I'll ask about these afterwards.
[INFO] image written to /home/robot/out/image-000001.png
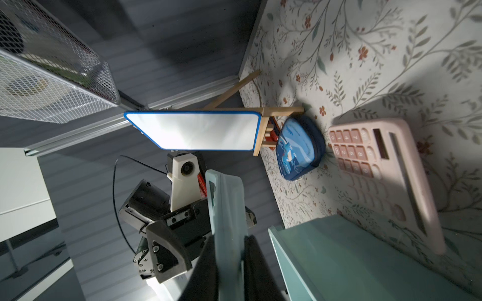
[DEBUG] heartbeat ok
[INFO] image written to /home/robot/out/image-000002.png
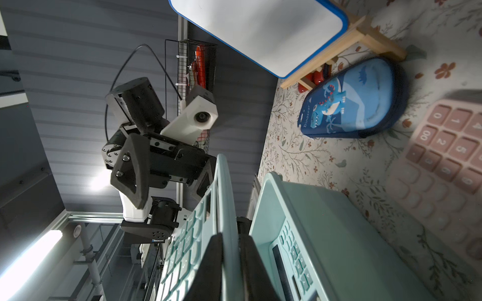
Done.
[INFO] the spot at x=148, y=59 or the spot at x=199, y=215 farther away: The spot at x=148, y=59
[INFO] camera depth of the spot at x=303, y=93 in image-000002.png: 18.8 inches
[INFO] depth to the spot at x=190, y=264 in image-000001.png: 7.1 inches
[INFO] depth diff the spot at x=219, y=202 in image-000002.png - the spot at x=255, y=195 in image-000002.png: -28.6 inches
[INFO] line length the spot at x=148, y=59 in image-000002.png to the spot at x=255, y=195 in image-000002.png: 27.8 inches
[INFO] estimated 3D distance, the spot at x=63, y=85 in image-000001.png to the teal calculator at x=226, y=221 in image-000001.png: 11.3 inches
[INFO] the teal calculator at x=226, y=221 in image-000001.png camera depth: 3.4 inches
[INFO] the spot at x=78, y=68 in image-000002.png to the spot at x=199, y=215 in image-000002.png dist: 29.3 inches
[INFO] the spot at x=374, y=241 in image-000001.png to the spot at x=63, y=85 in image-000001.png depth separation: 2.7 inches
